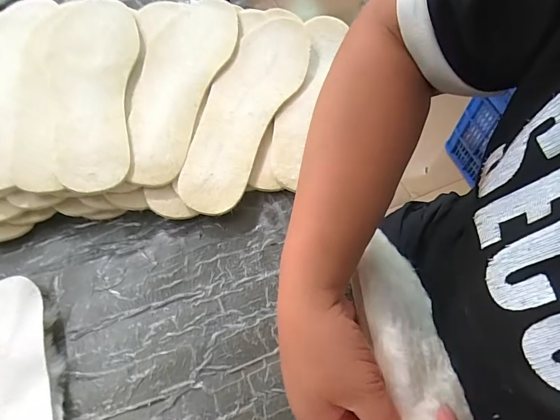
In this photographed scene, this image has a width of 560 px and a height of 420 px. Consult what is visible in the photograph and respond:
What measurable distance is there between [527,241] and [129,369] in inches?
11.85

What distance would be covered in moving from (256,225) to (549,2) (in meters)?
0.27

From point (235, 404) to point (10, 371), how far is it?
0.590 feet

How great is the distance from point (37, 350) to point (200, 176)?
0.20m

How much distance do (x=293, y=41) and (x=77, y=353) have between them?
400 millimetres

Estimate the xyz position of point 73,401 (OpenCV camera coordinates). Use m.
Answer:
(-0.166, 0.154, 0.300)

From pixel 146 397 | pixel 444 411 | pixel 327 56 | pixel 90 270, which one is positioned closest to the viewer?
pixel 444 411

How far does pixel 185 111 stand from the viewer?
393 mm

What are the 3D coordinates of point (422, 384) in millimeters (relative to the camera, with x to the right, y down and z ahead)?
(96, 117, 251)

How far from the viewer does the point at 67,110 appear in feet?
1.17

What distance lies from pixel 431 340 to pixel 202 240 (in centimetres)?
21.6

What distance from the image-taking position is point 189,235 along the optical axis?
0.36 m

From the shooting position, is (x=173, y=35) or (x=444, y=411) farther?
(x=173, y=35)

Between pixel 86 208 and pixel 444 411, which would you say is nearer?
pixel 444 411

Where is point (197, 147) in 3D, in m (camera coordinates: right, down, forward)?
(-0.083, -0.063, 0.376)

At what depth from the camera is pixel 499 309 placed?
201 mm

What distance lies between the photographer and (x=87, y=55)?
1.307ft

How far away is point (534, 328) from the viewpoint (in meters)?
0.18

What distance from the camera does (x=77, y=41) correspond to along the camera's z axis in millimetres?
408

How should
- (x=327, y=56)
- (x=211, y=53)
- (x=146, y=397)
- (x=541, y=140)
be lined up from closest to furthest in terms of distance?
1. (x=541, y=140)
2. (x=146, y=397)
3. (x=211, y=53)
4. (x=327, y=56)

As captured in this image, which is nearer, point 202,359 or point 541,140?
point 541,140

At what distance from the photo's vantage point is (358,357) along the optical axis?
8.84 inches

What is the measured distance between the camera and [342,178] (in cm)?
25.2
